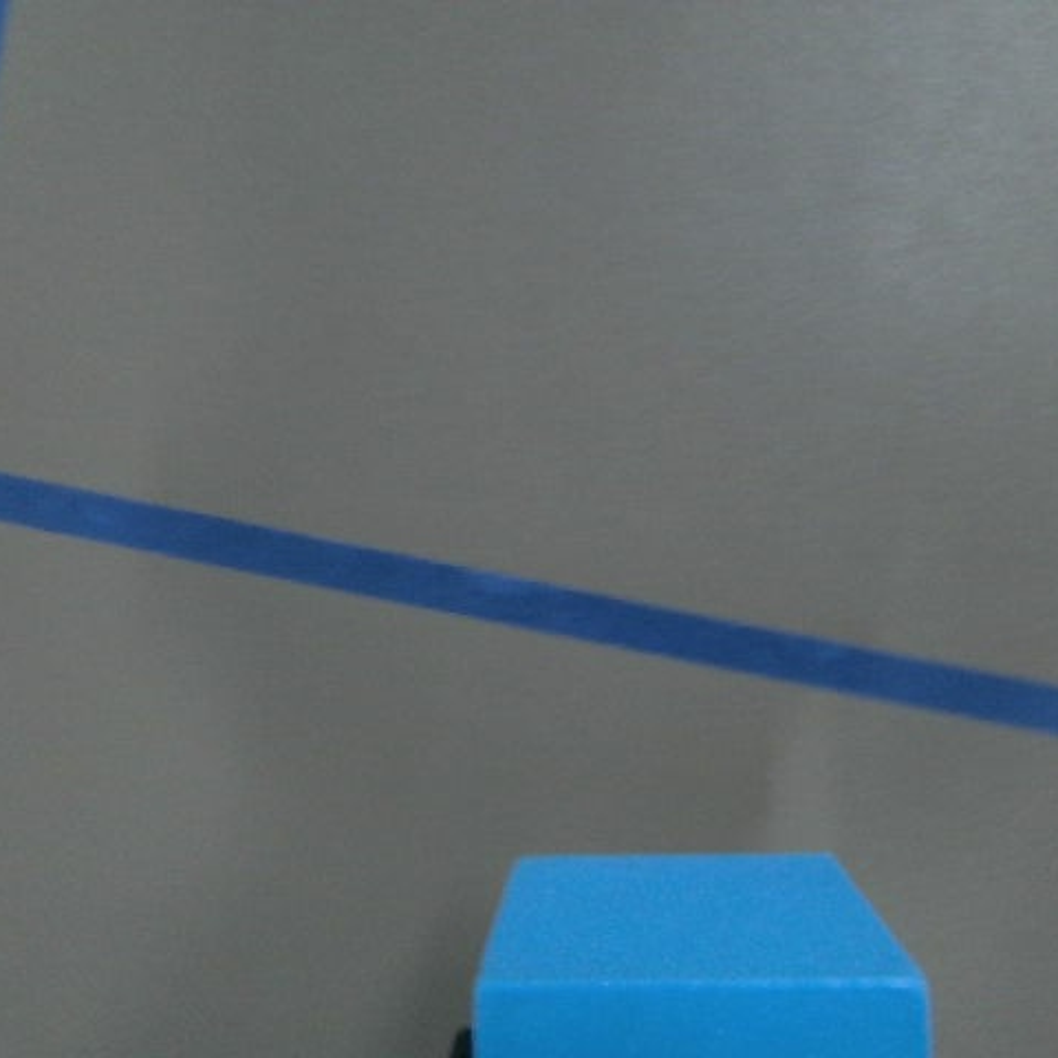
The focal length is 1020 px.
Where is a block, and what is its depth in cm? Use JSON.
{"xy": [704, 962], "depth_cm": 12.4}
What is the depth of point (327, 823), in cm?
21.2
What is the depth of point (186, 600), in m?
0.213
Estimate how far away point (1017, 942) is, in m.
0.208
